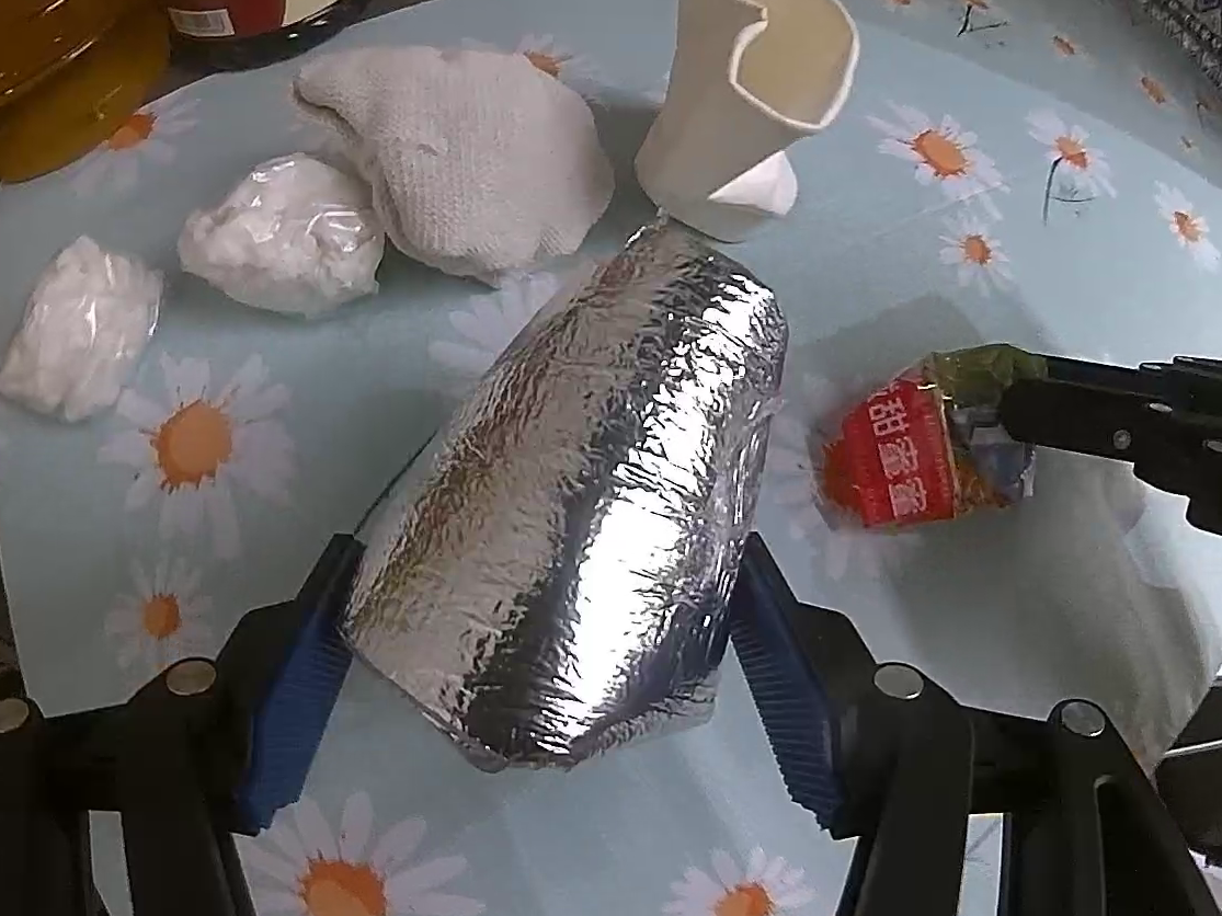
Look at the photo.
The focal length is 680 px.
Question: width of the silver foil wrapper at (544,583)?
Answer: 50 mm

Question: Can you tell how far the silver foil wrapper at (544,583) is from the camera?
Answer: 81 mm

